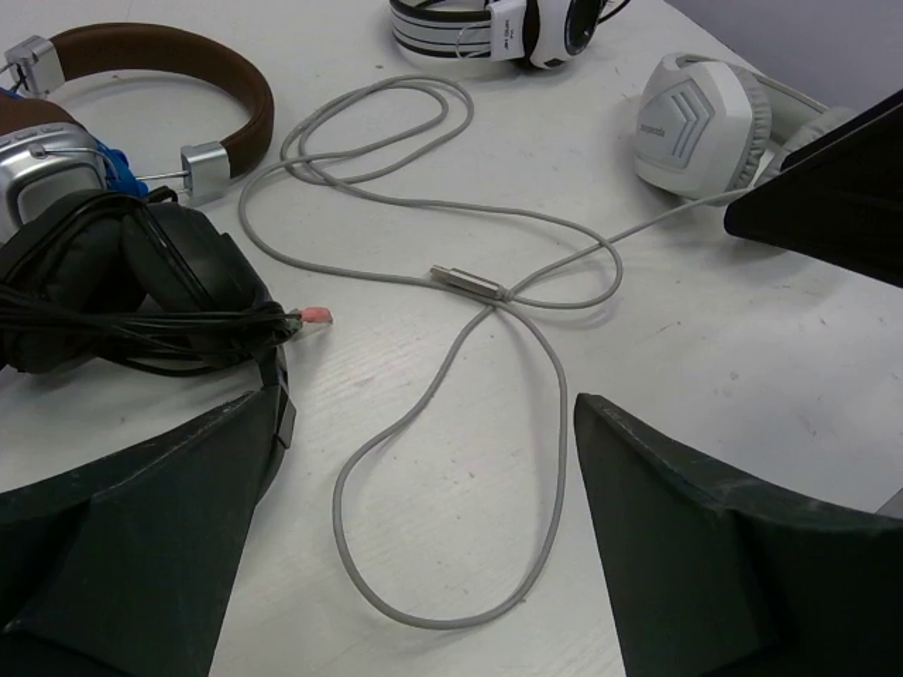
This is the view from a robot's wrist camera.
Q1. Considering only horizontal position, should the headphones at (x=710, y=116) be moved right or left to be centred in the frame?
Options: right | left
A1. left

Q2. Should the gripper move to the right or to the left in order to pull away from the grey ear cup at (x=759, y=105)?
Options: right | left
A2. left

